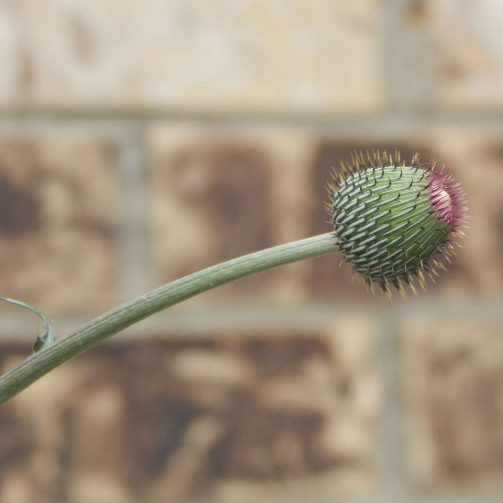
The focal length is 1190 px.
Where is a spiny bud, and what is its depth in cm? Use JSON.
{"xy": [395, 217], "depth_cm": 21.2}
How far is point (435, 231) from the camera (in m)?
0.208
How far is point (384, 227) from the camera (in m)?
0.212
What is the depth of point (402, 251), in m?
0.209
